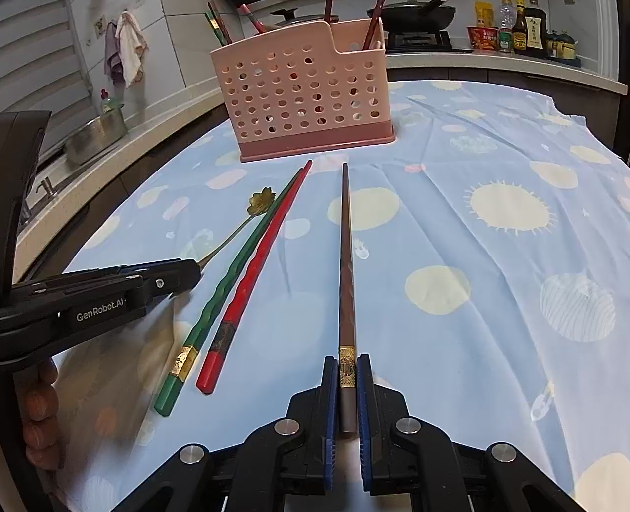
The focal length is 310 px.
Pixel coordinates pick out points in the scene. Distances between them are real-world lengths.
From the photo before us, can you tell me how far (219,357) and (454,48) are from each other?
1.057 metres

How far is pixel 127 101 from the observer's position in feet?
3.023

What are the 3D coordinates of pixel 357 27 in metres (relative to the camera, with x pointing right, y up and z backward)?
(0.039, 0.266, -0.281)

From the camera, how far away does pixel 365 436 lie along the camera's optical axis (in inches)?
2.74

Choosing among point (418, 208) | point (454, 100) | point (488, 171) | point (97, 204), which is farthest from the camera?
point (97, 204)

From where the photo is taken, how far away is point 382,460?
0.198ft

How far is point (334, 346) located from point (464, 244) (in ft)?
0.322

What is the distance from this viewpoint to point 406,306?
14.3 cm

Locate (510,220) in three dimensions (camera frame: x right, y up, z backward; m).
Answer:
(0.129, 0.027, -0.175)

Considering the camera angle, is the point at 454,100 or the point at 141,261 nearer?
the point at 141,261

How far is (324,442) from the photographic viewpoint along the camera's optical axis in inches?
2.68

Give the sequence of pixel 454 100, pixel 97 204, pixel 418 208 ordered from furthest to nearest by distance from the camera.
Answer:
pixel 97 204 → pixel 454 100 → pixel 418 208

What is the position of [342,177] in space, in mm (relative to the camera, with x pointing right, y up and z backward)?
(23, 67, -256)

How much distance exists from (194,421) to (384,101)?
1.053ft

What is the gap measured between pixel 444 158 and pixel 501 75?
2.378 feet

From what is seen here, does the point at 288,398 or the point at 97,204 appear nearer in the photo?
the point at 288,398

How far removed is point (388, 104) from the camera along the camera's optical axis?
0.967 feet

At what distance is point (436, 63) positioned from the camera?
2.279ft

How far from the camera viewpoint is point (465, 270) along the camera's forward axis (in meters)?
0.152

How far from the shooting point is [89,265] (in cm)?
28.0

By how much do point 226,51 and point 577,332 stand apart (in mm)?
379

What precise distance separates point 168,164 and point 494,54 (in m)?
0.960

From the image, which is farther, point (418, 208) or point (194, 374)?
point (418, 208)
